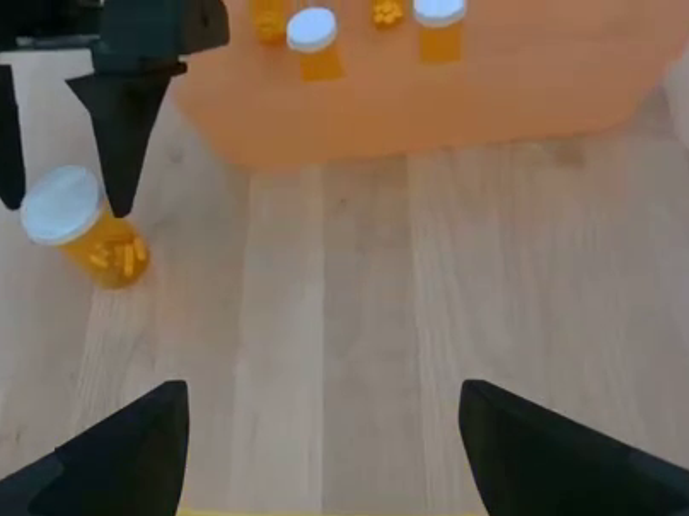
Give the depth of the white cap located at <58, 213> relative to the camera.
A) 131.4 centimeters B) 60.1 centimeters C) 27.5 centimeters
C
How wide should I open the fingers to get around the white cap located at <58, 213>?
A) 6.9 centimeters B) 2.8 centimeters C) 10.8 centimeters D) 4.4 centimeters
D
